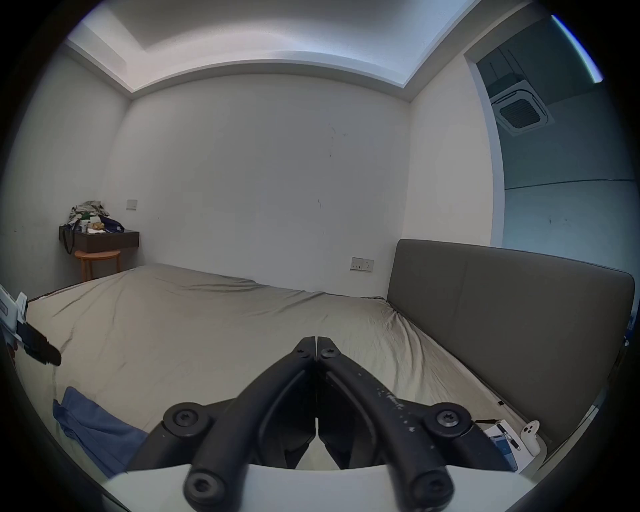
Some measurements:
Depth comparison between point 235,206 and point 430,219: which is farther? Point 235,206, by depth.
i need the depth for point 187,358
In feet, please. 1.4 feet from the camera.
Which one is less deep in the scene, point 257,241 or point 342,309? Point 342,309 is closer.
